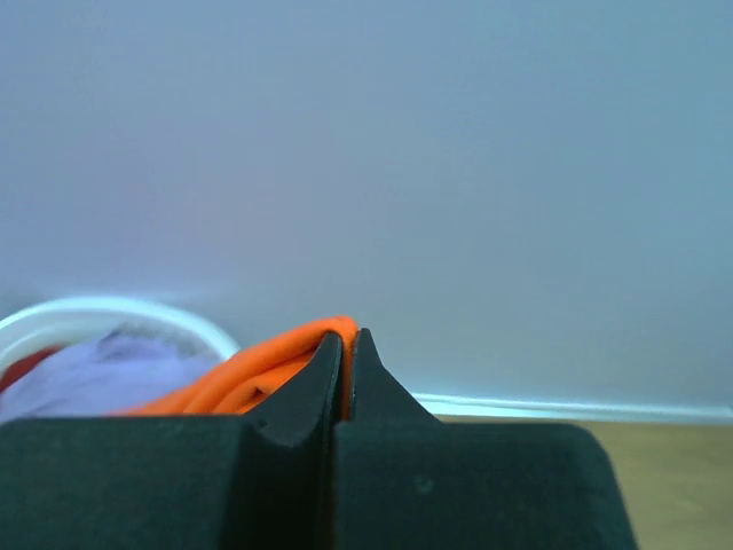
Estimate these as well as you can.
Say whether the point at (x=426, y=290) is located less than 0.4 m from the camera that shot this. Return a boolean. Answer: False
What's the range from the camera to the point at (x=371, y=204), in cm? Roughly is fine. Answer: 47 cm.
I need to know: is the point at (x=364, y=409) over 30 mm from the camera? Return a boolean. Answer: True
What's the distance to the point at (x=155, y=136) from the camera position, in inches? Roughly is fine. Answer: 16 in.
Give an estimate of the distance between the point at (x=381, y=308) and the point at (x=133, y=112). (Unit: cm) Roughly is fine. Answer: 35 cm.
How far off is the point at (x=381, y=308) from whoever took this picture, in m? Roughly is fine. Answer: 0.58 m.
